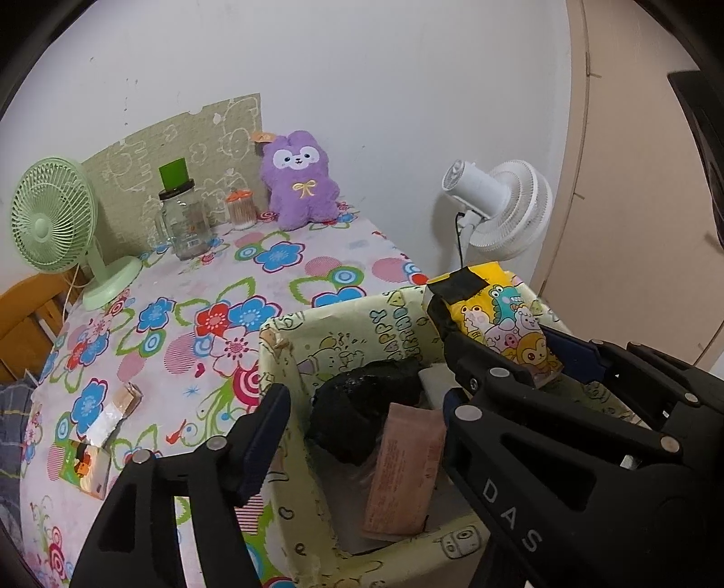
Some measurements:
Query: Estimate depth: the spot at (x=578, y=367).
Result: 10.1 centimeters.
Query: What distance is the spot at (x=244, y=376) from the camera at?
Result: 25.4 centimeters.
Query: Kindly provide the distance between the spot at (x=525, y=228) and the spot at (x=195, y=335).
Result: 65.1 centimeters.
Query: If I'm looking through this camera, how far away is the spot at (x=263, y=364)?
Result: 14.1 centimeters.
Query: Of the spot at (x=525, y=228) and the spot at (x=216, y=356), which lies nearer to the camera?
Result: The spot at (x=216, y=356).
